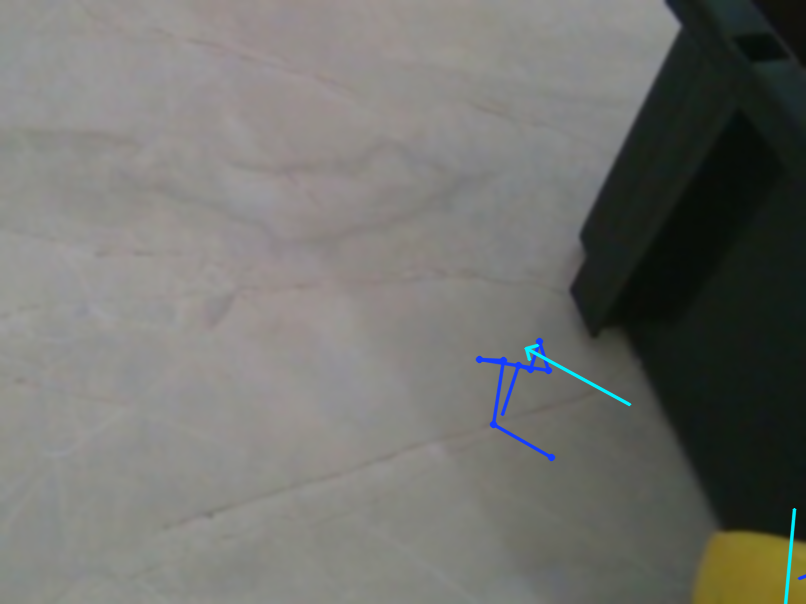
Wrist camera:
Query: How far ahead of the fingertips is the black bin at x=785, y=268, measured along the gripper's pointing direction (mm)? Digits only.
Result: 42
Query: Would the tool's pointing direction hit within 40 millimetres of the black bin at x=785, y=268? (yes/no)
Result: No.
